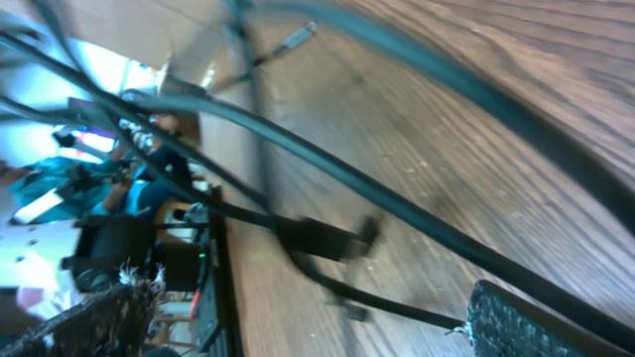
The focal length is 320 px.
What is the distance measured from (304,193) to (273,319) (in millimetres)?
124

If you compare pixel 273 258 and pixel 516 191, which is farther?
pixel 273 258

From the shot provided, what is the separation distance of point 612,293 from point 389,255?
0.363ft

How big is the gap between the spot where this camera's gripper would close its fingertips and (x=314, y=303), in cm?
18.3

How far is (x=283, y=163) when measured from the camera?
0.368 metres

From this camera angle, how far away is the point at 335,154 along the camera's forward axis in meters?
0.286

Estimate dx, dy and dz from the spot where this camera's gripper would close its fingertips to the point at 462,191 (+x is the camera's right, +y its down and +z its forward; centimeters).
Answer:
(8.3, -2.6, 8.4)

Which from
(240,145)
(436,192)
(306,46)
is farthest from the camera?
(240,145)

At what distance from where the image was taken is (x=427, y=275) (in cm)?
18.5

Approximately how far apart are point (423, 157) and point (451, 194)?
3.4 cm

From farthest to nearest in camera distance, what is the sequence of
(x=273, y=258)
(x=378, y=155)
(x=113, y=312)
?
(x=273, y=258) > (x=378, y=155) > (x=113, y=312)

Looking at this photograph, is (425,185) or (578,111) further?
(425,185)

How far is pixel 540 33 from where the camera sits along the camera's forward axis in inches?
6.44

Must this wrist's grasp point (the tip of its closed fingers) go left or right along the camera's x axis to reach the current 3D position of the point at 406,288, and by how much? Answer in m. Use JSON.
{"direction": "right", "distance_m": 0.056}

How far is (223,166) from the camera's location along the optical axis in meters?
0.544

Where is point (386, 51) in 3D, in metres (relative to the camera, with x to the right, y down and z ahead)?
(0.059, -0.103, 0.262)

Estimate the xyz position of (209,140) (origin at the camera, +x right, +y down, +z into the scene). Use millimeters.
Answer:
(-214, -75, 657)

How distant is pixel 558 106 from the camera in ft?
0.489

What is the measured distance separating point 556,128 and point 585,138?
13mm

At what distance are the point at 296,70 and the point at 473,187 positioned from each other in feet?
0.925

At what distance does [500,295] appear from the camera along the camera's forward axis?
8.2 cm

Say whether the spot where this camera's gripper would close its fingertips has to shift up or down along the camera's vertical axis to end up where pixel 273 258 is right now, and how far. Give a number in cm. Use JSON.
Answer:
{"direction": "down", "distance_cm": 5.0}

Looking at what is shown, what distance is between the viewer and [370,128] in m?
0.256

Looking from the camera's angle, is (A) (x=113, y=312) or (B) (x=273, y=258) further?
(B) (x=273, y=258)

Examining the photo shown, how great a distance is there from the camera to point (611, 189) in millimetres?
127

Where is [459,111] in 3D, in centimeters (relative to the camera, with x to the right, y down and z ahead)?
(8.7, -3.9, 19.2)

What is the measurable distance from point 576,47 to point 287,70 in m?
0.323
